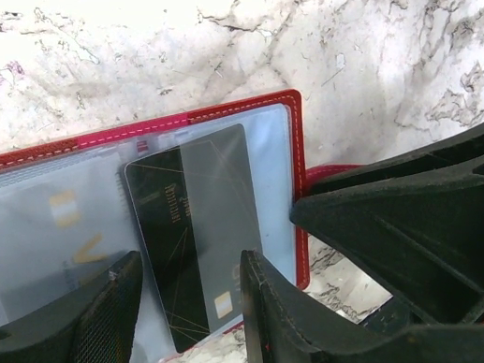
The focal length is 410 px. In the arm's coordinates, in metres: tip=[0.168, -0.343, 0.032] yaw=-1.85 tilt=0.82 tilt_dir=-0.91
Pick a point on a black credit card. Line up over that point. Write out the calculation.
Black credit card: at (188, 182)
Where the gripper would land: (175, 250)
Offset right in the picture ~ 0.005 m
Offset up in the picture ~ 0.026 m
Picture right, in the arm's axes = (cos(yaw), sin(yaw)) = (cos(-1.85), sin(-1.85)) = (-0.276, -0.961)
Picture up, in the arm's axes = (-sin(yaw), cos(yaw)) = (0.961, -0.276)
Move = offset right * picture right + offset up * picture up = 0.005 * (-0.276, -0.961) + 0.026 * (0.961, -0.276) = (0.024, -0.012) m
Goal = tip + move = (0.168, -0.343) + (0.024, -0.012) = (0.192, -0.355) m
Distance to move = sqrt(0.024**2 + (-0.012)**2) = 0.027 m
Lined up before moving (within 0.02 m)? 0.027 >= 0.02, so no
